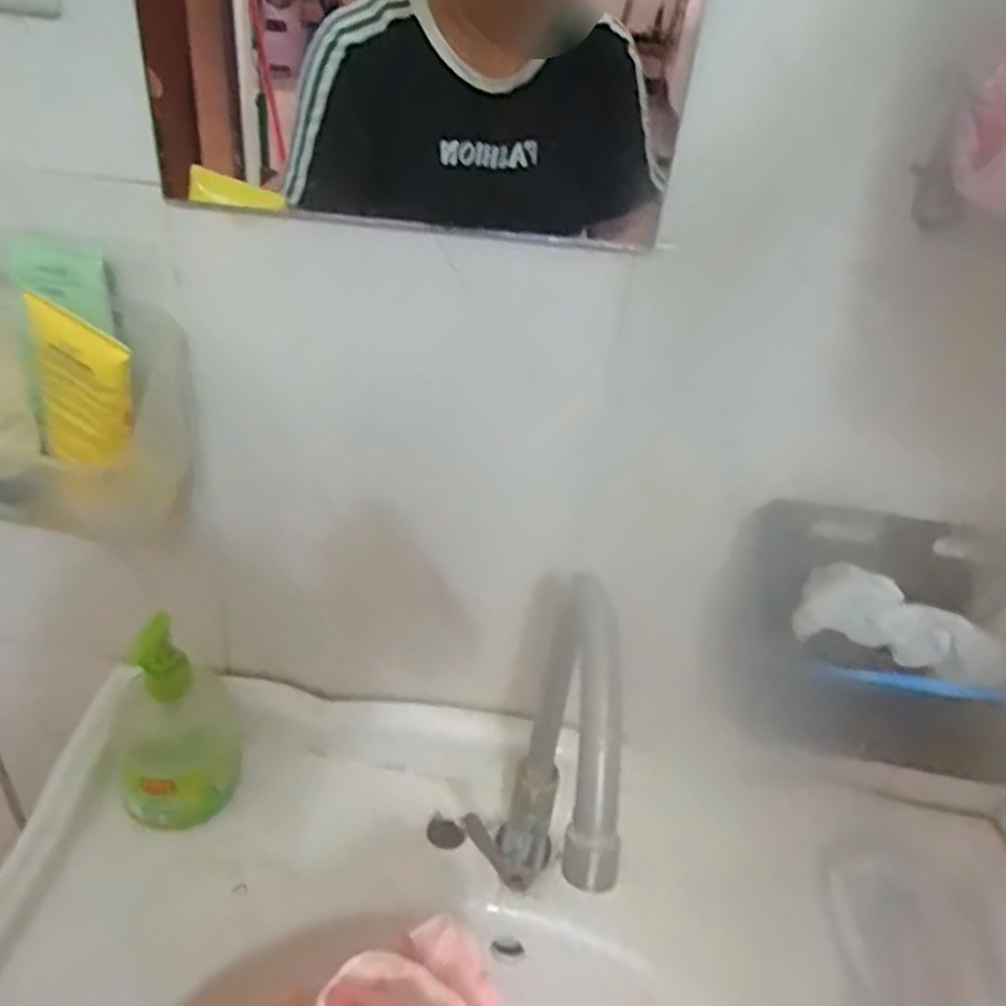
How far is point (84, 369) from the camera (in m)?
0.400
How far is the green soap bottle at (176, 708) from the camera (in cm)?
58.7
